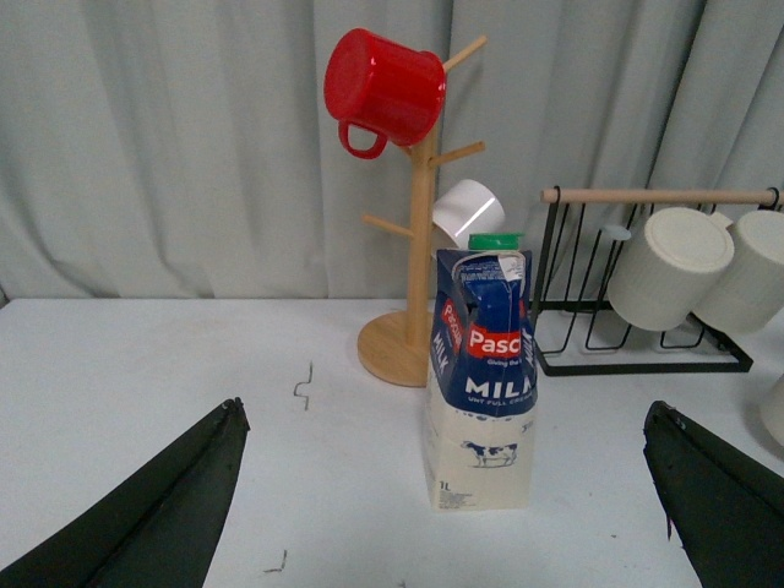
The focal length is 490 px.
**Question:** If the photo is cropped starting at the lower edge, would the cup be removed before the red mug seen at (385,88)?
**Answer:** Yes

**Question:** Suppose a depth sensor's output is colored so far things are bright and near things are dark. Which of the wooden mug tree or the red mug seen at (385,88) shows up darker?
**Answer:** The red mug

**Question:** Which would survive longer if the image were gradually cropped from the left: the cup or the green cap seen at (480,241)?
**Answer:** The cup

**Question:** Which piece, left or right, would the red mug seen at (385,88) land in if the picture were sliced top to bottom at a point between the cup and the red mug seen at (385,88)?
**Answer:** Left

